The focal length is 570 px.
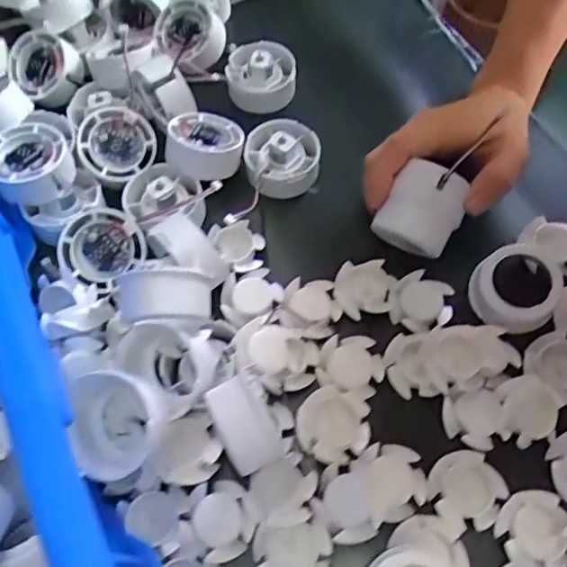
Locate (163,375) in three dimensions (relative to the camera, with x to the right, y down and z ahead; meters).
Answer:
(-0.072, 0.055, 0.340)

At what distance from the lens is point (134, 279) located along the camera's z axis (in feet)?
0.980

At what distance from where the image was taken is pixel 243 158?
41.8 centimetres

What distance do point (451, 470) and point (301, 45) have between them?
40.0 cm

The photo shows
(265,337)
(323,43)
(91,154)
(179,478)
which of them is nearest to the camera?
(179,478)

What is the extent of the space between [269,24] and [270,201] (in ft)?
0.658

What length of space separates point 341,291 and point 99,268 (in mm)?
159

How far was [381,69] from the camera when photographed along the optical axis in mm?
562

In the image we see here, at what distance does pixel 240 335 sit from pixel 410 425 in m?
0.117

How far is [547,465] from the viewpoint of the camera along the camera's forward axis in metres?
0.327

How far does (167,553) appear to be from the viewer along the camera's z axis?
1.019 feet

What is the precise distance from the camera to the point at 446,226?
36.4 centimetres

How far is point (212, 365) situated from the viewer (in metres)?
0.328

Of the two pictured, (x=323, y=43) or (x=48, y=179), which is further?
(x=323, y=43)

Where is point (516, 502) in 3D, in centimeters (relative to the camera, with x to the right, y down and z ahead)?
(12.8, 12.1, 31.4)

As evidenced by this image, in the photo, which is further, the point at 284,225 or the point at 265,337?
the point at 284,225

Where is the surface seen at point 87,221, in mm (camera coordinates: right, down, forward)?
(-125, -39, 365)

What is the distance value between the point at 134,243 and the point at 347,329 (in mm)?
150

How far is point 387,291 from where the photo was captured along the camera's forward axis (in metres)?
0.371

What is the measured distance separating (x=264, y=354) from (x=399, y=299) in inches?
3.78

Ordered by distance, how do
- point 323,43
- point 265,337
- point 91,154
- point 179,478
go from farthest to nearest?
point 323,43
point 91,154
point 265,337
point 179,478

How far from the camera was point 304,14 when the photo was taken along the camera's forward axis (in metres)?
0.537

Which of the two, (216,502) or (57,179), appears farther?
(57,179)
